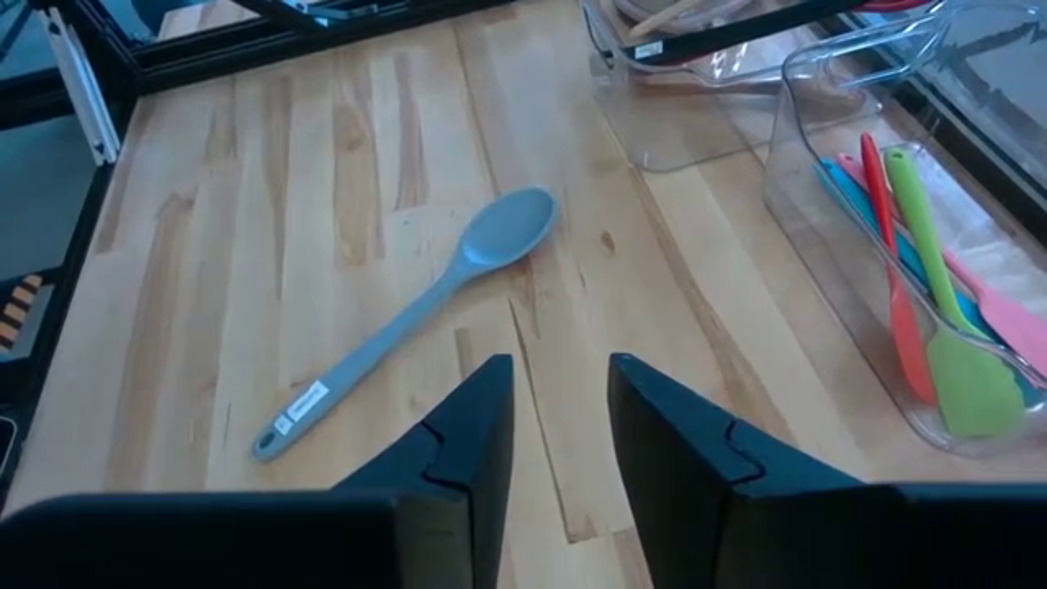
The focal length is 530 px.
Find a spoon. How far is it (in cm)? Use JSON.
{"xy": [511, 226], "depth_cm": 41.2}
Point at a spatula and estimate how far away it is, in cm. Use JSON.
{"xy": [979, 395], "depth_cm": 30.1}
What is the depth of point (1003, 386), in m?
0.30
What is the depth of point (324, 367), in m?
0.38
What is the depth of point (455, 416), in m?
0.08
